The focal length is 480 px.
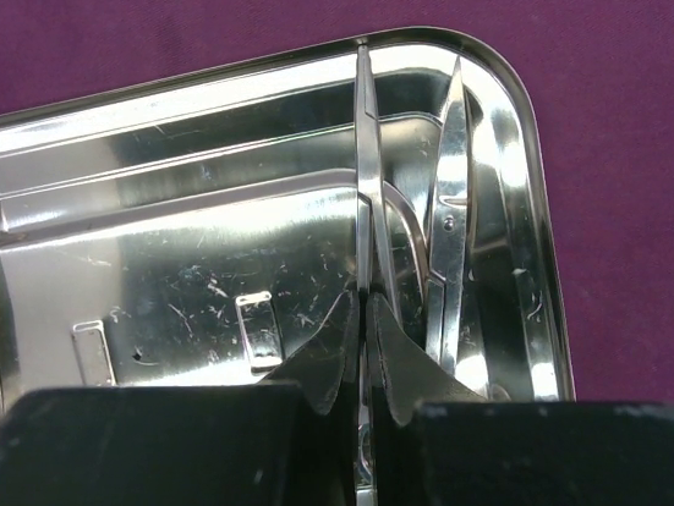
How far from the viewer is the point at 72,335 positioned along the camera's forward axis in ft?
0.550

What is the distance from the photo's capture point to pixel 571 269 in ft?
0.462

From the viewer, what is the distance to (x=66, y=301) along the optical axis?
166 millimetres

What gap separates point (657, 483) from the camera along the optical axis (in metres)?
0.029

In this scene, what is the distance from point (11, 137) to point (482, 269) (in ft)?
0.506

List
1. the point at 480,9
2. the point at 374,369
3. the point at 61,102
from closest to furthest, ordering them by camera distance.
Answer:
the point at 374,369 < the point at 480,9 < the point at 61,102

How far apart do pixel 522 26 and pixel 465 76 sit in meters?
0.022

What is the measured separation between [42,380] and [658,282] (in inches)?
8.06

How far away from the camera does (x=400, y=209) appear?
0.142 metres

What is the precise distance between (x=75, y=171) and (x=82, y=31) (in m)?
0.043

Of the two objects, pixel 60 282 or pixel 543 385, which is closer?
pixel 543 385

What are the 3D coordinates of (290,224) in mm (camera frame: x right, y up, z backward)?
(-14, 9, -150)

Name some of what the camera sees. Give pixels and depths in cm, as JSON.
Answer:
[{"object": "thin steel instrument", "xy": [366, 154], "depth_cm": 14.2}, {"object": "tray", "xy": [151, 276], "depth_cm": 16.0}]

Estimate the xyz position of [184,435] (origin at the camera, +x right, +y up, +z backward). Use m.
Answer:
(-0.010, -0.012, -0.032)

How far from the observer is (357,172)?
143 mm

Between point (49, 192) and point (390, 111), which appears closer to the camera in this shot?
point (390, 111)

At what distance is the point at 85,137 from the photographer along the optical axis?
0.155m

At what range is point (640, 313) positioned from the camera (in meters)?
0.140
